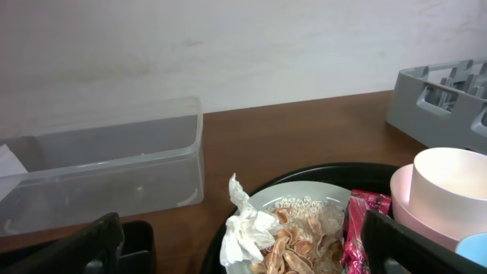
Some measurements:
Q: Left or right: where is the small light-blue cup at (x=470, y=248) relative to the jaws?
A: Confirmed: right.
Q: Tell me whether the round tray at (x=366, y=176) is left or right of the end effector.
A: Right for the round tray at (x=366, y=176).
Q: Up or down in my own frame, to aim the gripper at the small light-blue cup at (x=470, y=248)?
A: It's down.
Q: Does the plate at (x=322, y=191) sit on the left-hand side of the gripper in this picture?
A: no
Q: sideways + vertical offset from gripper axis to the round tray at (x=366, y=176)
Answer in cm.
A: The gripper should go 18 cm right and 13 cm down.
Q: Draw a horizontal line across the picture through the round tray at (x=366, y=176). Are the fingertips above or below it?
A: In the picture, the fingertips are below the round tray at (x=366, y=176).
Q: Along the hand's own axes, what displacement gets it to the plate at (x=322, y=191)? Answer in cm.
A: The hand-frame displacement from the fingertips to the plate at (x=322, y=191) is 10 cm right, 13 cm down and 19 cm forward.
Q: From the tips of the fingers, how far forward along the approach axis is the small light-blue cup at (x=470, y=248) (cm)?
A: 5 cm in the pointing direction.
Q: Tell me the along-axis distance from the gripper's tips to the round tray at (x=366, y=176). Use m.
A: Roughly 0.22 m ahead of the tips.
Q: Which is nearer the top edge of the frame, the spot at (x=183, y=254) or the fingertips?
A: The fingertips are closer to the top edge than the spot at (x=183, y=254).
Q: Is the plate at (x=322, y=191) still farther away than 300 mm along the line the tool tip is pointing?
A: no
